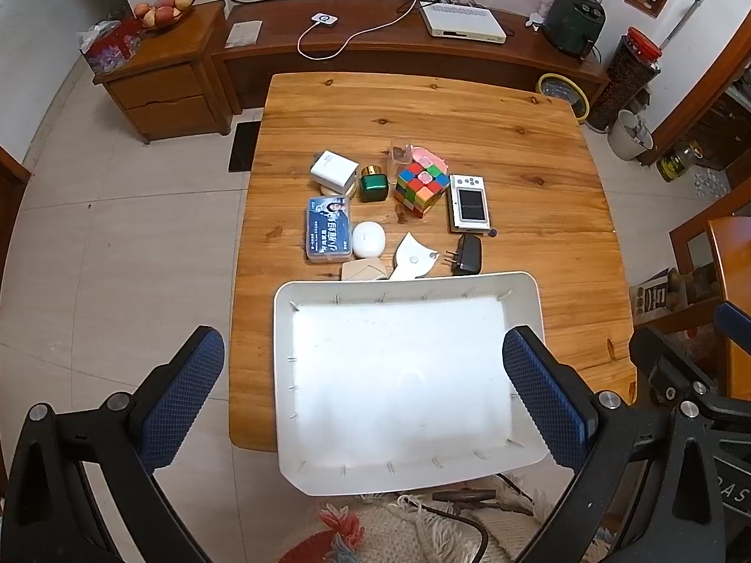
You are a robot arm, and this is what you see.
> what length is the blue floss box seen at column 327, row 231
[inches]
3.5 inches, roughly.
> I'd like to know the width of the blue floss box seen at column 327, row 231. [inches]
About 2.3 inches, judging by the image.
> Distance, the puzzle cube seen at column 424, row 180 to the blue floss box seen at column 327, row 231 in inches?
It's about 5.8 inches.
